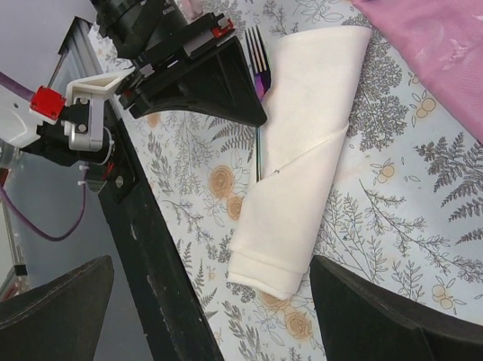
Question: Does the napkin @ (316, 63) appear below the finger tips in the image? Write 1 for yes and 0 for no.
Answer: 0

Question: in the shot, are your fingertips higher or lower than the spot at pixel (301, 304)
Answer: higher

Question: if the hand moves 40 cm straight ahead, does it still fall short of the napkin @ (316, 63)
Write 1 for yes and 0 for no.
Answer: 0

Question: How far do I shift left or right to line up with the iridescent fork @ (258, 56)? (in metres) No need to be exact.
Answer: 0.04 m to the right

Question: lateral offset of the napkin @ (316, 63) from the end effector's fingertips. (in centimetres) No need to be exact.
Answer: 9 cm to the right

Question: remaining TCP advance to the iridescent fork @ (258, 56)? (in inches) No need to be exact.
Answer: 10 in

